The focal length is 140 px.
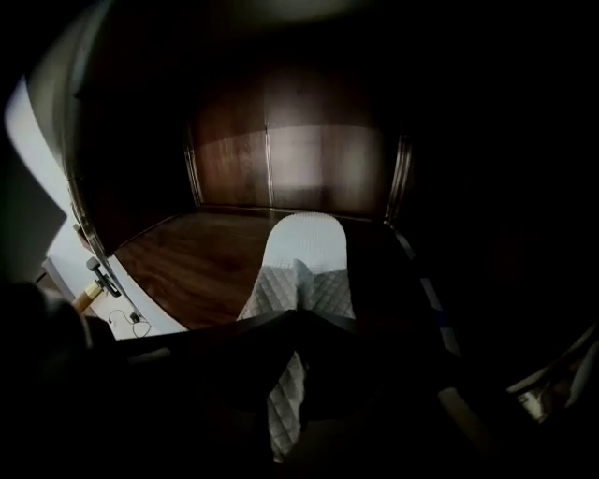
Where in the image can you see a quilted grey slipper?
[300, 268]

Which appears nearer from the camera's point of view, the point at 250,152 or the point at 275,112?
the point at 275,112

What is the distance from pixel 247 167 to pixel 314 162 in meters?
0.21

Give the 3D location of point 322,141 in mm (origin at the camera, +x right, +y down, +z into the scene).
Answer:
(54, -250, 314)

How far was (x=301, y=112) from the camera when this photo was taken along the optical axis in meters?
0.29

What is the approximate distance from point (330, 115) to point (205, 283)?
0.43 metres

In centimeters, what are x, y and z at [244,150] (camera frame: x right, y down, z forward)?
(-17.2, -27.7, 37.5)

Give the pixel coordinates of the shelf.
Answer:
(201, 257)

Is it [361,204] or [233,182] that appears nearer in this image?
[361,204]

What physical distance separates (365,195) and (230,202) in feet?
1.46

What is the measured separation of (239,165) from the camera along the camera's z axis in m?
0.40

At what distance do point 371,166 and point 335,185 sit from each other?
0.10m

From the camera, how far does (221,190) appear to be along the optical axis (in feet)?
1.53

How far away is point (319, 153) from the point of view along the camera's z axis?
329 mm

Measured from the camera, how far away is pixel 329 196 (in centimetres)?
37.4

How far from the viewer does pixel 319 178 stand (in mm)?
359

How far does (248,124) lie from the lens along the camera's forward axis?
0.34m

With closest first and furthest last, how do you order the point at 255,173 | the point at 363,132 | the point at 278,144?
1. the point at 363,132
2. the point at 278,144
3. the point at 255,173

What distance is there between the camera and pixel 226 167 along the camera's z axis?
0.42 metres
